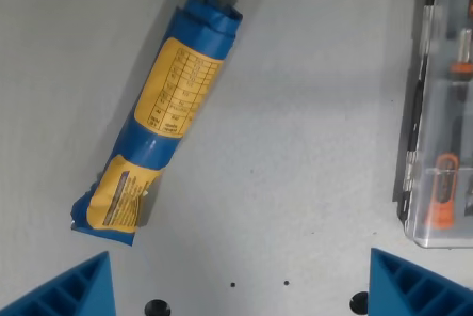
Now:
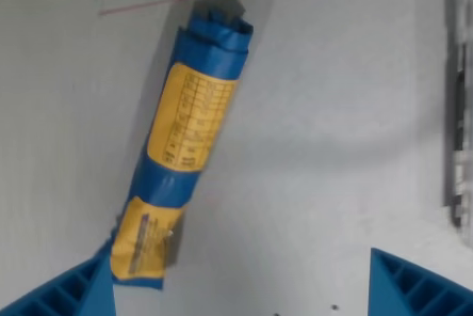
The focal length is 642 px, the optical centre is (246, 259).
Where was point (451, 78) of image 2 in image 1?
[411, 85]
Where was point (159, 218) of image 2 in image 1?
[137, 176]
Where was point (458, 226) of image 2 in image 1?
[403, 220]
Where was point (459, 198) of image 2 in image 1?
[407, 194]
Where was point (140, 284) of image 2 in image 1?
[112, 237]
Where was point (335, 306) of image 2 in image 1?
[286, 282]
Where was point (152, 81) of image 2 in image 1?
[146, 52]
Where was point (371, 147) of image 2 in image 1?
[335, 139]
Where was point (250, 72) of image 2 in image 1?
[236, 55]
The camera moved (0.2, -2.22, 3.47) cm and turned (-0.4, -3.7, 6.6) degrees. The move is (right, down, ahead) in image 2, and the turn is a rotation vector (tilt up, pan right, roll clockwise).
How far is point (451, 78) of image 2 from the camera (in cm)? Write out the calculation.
In image 1: (411, 85)
Lens distortion: small
With the camera's turn undone = (411, 85) rotated by (0.4, 3.7, -6.6) degrees = (434, 56)
Shift in y = 56 - 78 = -22 px
Pixels from centre = 56 - 259 = -203 px
Depth = (focal length · move down - pixels from centre · move ahead) / shift = (642 · (-2.22) - (-203) · 3.47) / (-22) = (-1425.24 - (-704.41)) / (-22) = -720.83 / (-22) = 32.8 cm
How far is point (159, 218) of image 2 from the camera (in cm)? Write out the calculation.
In image 1: (137, 176)
Lens distortion: small
With the camera's turn undone = (137, 176) rotated by (0.4, 3.7, -6.6) degrees = (170, 183)
Shift in y = 183 - 218 = -35 px
Pixels from centre = 183 - 259 = -76 px
Depth = (focal length · move down - pixels from centre · move ahead) / shift = (642 · (-2.22) - (-76) · 3.47) / (-35) = (-1425.24 - (-263.72)) / (-35) = -1161.52 / (-35) = 33.2 cm
